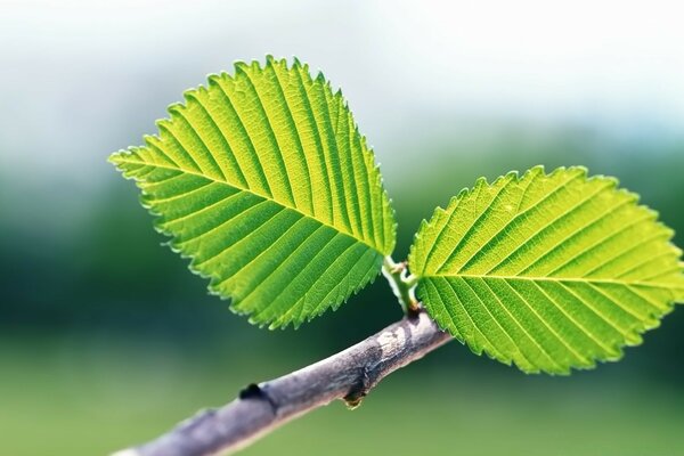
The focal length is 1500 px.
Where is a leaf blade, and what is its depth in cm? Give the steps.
Pixel: (266, 192)
Endpoints: (186, 94), (352, 292)
Span in the image = √((352 − 186)² + (292 − 94)²) = 258 px
Actual span ≈ 4.9 cm
Depth = focal length × actual span ÷ span in the image = 1500 × 4.9 ÷ 258 = 28.5 cm
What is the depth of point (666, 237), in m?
0.259
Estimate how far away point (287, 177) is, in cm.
28.7
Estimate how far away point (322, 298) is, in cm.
28.9
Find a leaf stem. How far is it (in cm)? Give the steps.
Pixel: (401, 284)
Endpoints: (388, 257), (414, 312)
Span in the image = √((414 − 388)² + (312 − 257)²) = 61 px
Actual span ≈ 1.2 cm
Depth = focal length × actual span ÷ span in the image = 1500 × 1.2 ÷ 61 = 29.5 cm
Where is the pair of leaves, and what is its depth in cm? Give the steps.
Pixel: (339, 226)
Endpoints: (111, 157), (681, 299)
Span in the image = √((681 − 111)² + (299 − 157)²) = 587 px
Actual span ≈ 11.2 cm
Depth = focal length × actual span ÷ span in the image = 1500 × 11.2 ÷ 587 = 28.6 cm
